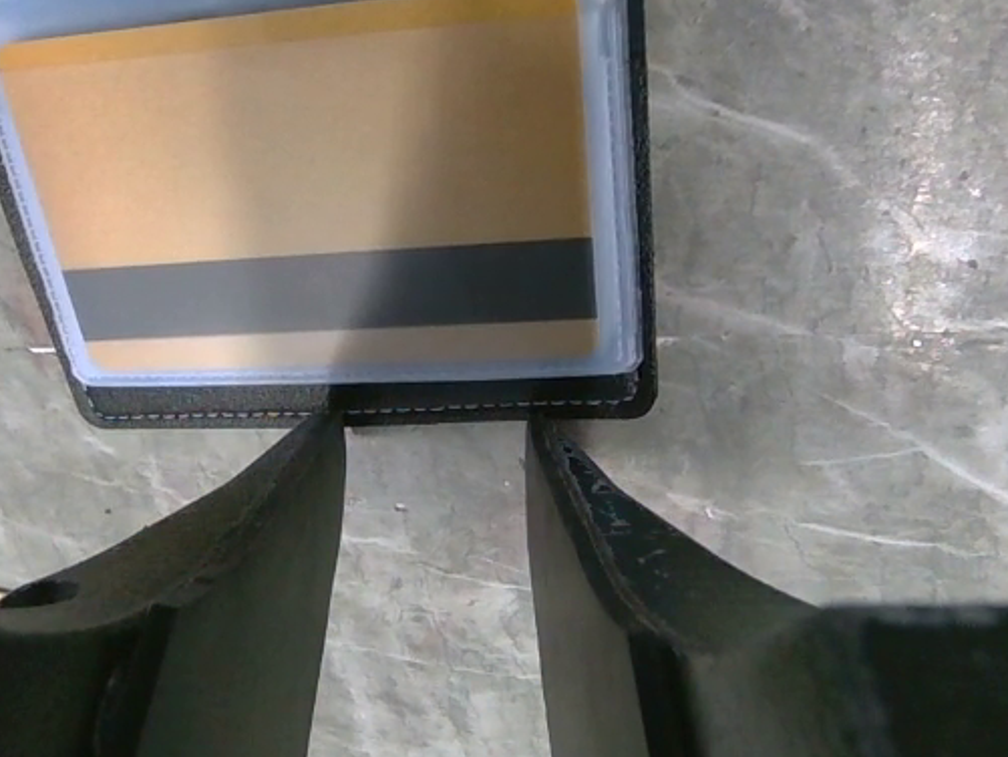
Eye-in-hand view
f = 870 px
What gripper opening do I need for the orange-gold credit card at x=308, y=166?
Approximately 0.05 m.

